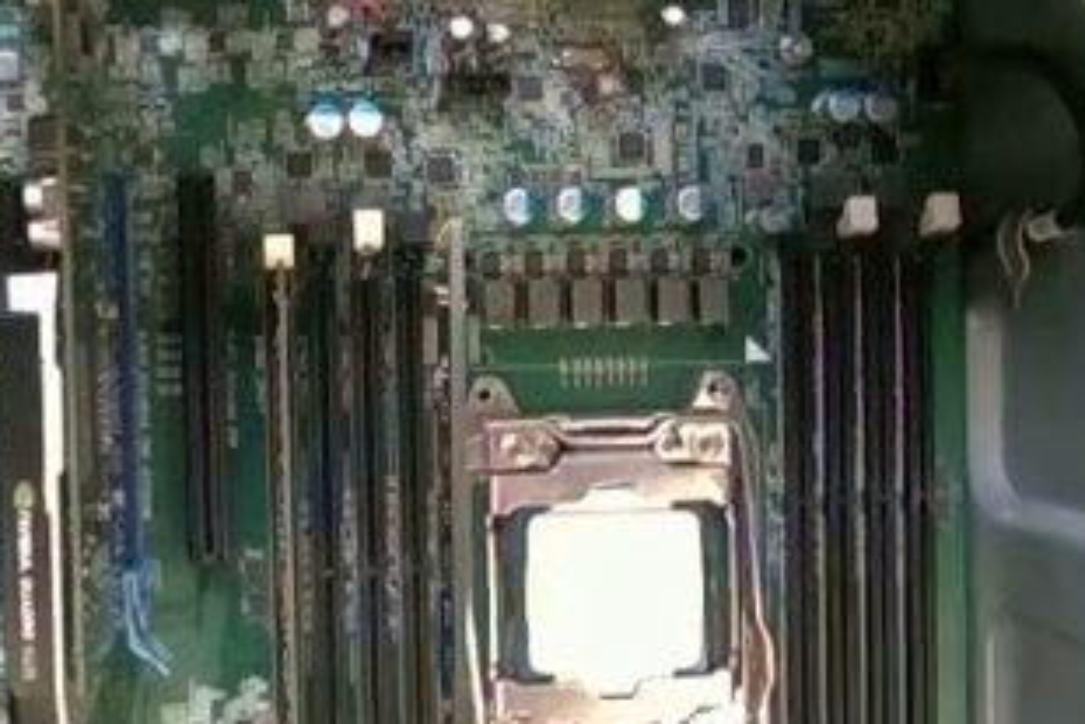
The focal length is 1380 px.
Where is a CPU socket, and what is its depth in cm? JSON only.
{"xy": [617, 564], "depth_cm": 32.6}
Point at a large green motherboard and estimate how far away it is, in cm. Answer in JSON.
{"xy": [547, 190], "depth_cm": 33.0}
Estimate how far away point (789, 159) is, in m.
0.33
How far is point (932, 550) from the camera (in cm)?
33.5
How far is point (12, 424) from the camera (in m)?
0.26
